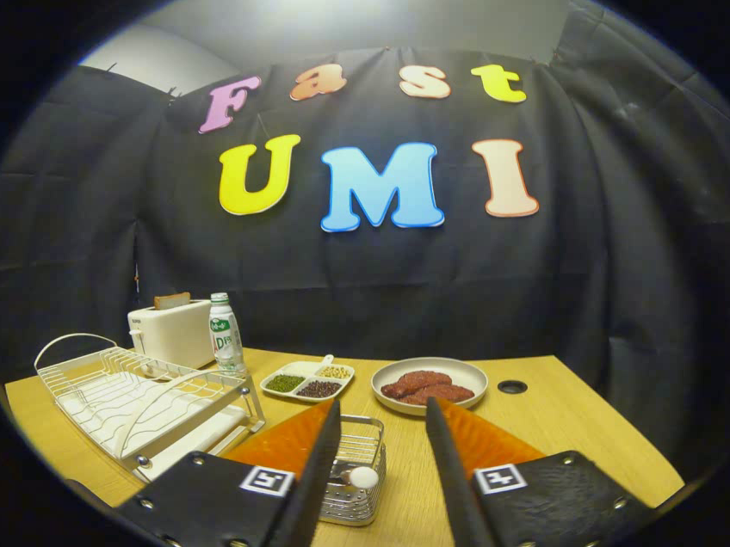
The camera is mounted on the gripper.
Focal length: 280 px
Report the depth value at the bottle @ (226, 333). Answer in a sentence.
The distance from the camera to the bottle @ (226, 333) is 49.3cm.
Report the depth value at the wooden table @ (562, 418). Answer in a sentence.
The distance from the camera to the wooden table @ (562, 418) is 27.4cm.
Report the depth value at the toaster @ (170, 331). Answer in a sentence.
The distance from the camera to the toaster @ (170, 331) is 45.5cm.
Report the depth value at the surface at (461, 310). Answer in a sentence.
The distance from the camera to the surface at (461, 310) is 72.1cm.
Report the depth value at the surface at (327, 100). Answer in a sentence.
The distance from the camera to the surface at (327, 100) is 77.3cm.
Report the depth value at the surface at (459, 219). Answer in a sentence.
The distance from the camera to the surface at (459, 219) is 72.3cm.
